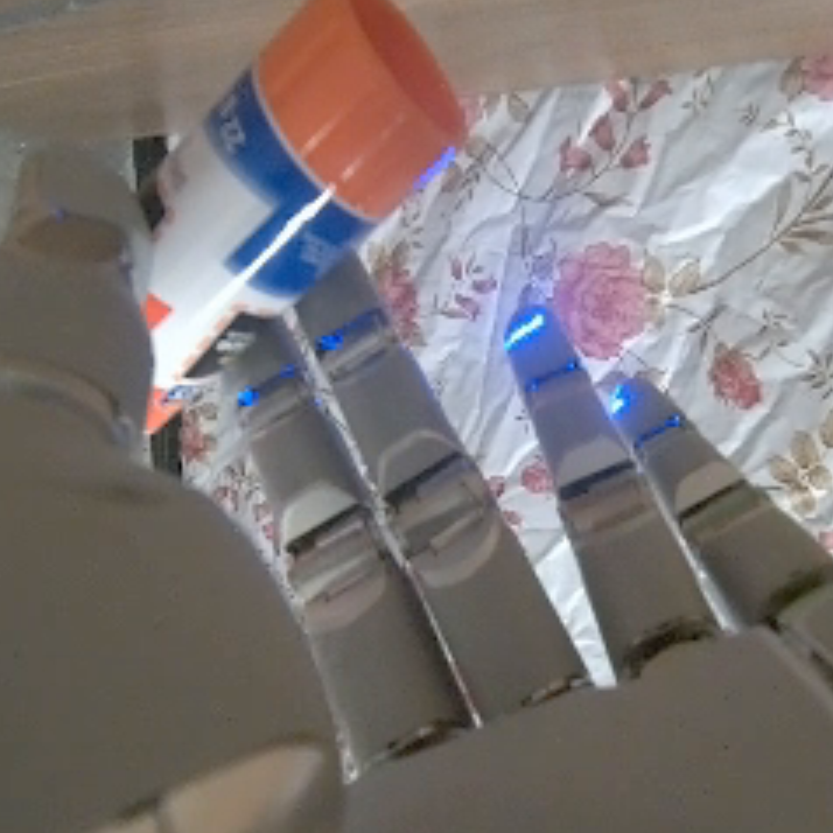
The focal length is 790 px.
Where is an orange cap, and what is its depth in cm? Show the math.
Position in the image: (355, 89)
Edge pixels: (299, 154), (417, 35)
Size in the image = √((417 - 299)² + (154 - 35)²) = 168 px
Physical size ≈ 2.3 cm
Depth = focal length × physical size / size in the image = 790 × 2.3 / 168 = 10.8 cm
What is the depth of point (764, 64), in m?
0.497
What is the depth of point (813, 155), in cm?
49.5
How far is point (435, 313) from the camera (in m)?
0.654
